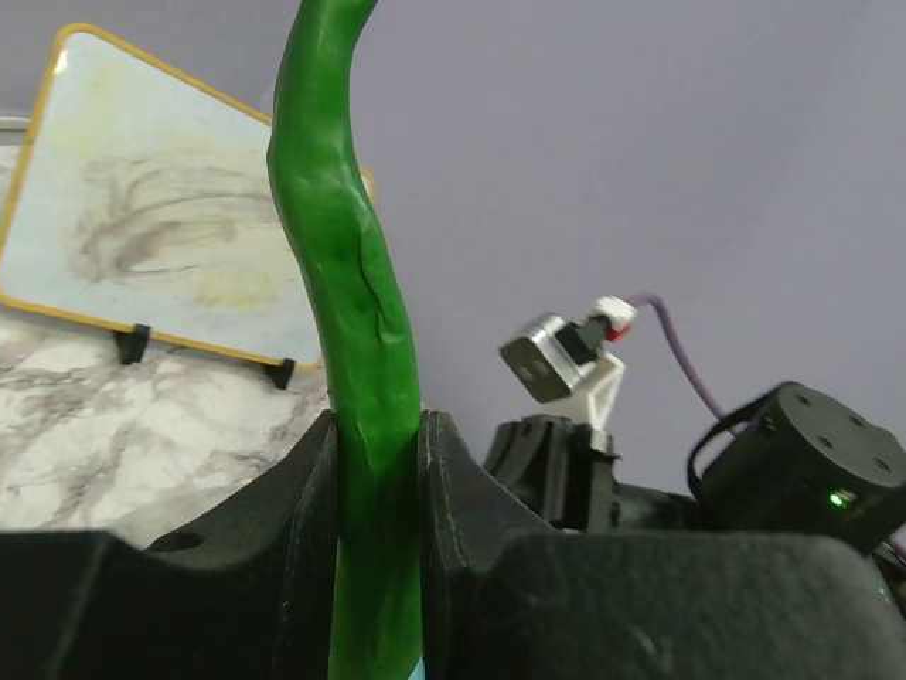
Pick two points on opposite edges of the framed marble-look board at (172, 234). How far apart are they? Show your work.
Actual span ~ 20.4 cm
Endpoints: (151, 328), (206, 85)
Apparent span = sqrt((206 - 151)**2 + (328 - 85)**2) = 249 px
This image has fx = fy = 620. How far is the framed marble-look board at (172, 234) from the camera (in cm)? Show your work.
Distance = focal length * actual span / apparent span = 620 * 20.4 / 249 = 50.8 cm
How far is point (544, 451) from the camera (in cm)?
28.1
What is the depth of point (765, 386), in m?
0.655
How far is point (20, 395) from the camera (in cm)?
43.4
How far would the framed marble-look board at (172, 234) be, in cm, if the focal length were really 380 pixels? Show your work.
Distance = focal length * actual span / apparent span = 380 * 20.4 / 249 = 31.1 cm
